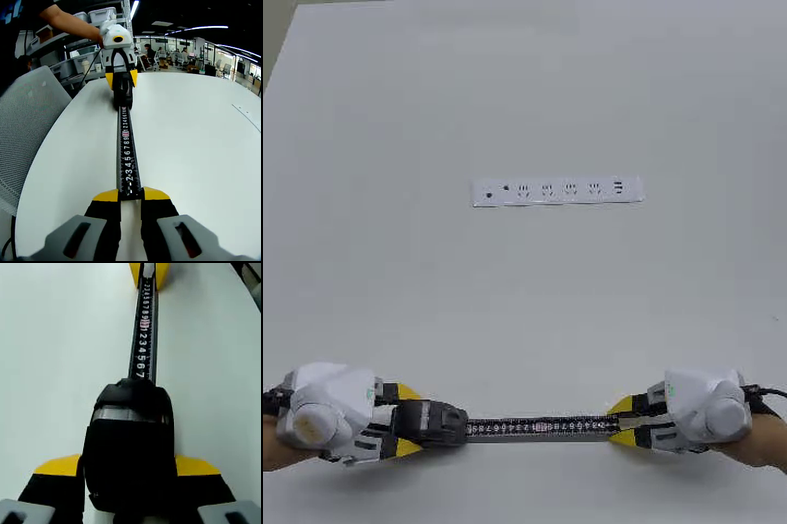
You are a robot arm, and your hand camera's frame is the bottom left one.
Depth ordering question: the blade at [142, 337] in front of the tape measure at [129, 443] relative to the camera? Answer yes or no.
no
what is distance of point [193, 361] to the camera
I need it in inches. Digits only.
8.7
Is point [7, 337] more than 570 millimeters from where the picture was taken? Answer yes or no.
no
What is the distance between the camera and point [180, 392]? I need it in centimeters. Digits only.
20.2
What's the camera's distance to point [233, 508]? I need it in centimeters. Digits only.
6.1
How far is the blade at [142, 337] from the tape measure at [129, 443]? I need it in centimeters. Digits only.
16.3
